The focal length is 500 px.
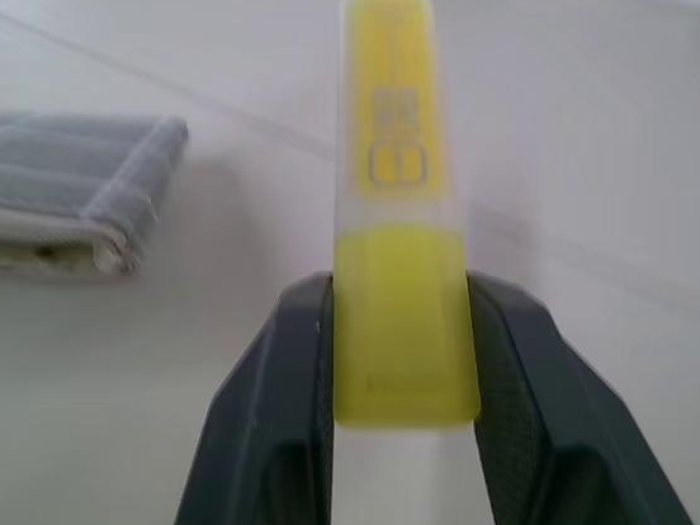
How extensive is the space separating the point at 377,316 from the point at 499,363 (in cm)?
2.2

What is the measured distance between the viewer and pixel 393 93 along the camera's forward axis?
4.44 inches

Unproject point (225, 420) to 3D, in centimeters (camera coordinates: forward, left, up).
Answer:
(6.2, 1.5, -2.0)

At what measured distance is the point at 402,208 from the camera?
0.097 metres

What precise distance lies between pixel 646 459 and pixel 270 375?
0.046 meters

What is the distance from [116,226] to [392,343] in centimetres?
12.5

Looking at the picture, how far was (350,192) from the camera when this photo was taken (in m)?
0.099

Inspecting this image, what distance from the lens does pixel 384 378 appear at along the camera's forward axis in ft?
0.263

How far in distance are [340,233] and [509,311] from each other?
35mm

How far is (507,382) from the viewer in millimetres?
67

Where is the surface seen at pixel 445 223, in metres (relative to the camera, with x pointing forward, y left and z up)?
(0.096, -0.018, 0.007)

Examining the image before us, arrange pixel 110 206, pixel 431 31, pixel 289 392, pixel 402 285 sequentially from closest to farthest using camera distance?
pixel 289 392
pixel 402 285
pixel 431 31
pixel 110 206

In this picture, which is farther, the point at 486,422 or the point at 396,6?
the point at 396,6

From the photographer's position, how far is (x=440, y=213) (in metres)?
0.097

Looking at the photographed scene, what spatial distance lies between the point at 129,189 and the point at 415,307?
0.452 feet

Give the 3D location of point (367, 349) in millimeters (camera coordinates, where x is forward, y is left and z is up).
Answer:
(82, -3, -14)

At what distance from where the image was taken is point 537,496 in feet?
0.201

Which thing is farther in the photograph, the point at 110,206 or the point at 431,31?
the point at 110,206

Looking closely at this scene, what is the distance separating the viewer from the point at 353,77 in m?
0.116

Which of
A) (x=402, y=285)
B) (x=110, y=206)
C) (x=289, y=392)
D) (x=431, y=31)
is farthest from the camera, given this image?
(x=110, y=206)

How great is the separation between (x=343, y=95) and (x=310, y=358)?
0.070 meters

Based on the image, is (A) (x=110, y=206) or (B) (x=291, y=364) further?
(A) (x=110, y=206)

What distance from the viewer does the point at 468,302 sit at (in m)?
0.086
